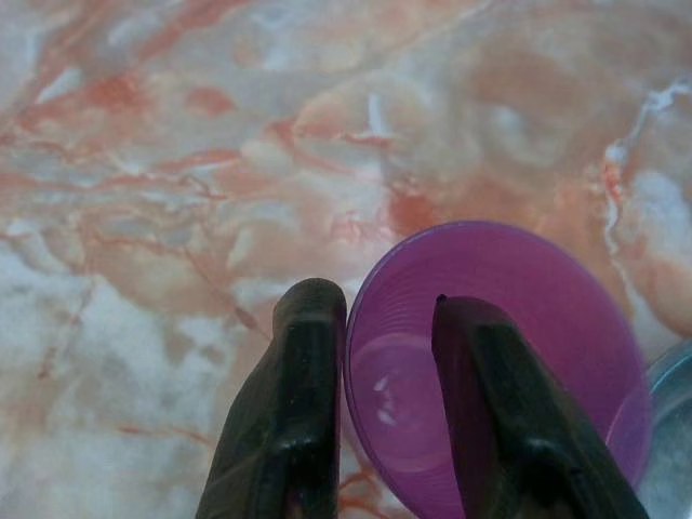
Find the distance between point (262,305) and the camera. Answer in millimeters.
Roughly 196 mm from the viewpoint.
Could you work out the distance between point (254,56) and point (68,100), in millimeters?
Best guess: 107 mm.
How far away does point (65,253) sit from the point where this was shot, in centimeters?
It's roughly 20.2 cm from the lens.
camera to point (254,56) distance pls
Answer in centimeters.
26.4 cm from the camera.
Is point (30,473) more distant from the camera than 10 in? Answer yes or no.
no
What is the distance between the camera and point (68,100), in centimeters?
Depth: 24.3 cm.
